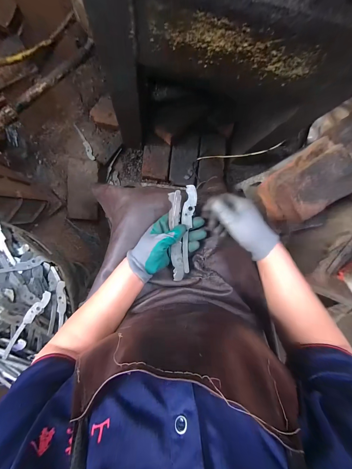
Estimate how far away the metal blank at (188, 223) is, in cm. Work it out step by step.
Opposite edges: (193, 184), (184, 271)
Real size ~ 17.2 cm
Size in the image = sqrt((193 - 184)**2 + (271 - 184)**2) = 87 px
Focal length ~ 200 px
Depth = focal length * real size / size in the image = 200 * 17.2 / 87 = 39.5 cm
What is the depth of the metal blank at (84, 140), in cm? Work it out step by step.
Opposite edges: (76, 124), (91, 160)
Real size ~ 16.6 cm
Size in the image = sqrt((91 - 76)**2 + (160 - 124)**2) = 39 px
Depth = focal length * real size / size in the image = 200 * 16.6 / 39 = 85.1 cm
